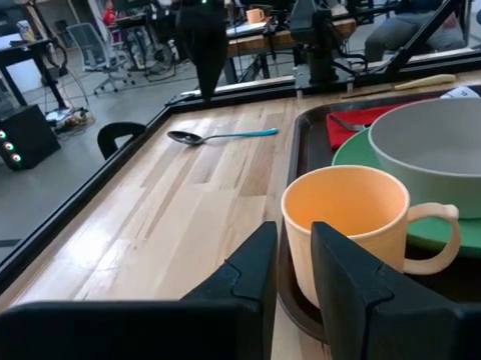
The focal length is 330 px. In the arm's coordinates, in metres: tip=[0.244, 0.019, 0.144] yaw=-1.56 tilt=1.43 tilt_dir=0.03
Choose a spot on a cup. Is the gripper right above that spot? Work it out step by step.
Cup: pixel (347, 215)
Where the gripper would land: below the picture
Error right in the picture ~ 0.037 m
Error up in the picture ~ 0.131 m
Picture right, in the arm's axes = (cos(yaw), sin(yaw)) = (cos(-1.56), sin(-1.56)) = (0.011, -1.000)
Picture up, in the arm's axes = (-sin(yaw), cos(yaw)) = (1.000, 0.011)
Move = error right * picture right + error up * picture up = 0.037 * (0.011, -1.000) + 0.131 * (1.000, 0.011) = (0.131, -0.036) m
New position = tip + move = (0.244, 0.019) + (0.131, -0.036) = (0.375, -0.017) m
Distance to move = sqrt(0.131**2 + (-0.036)**2) = 0.136 m
Lined up (within 0.02 m)? 0.136 >= 0.02, so no
